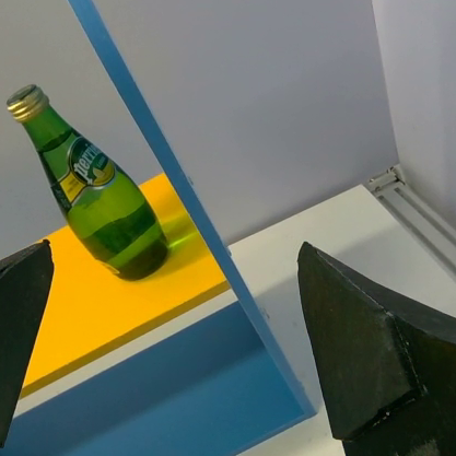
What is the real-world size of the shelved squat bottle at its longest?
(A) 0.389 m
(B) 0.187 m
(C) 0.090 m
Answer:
B
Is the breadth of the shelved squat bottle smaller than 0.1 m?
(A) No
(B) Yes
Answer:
B
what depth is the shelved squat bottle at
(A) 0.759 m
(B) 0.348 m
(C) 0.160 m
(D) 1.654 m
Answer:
B
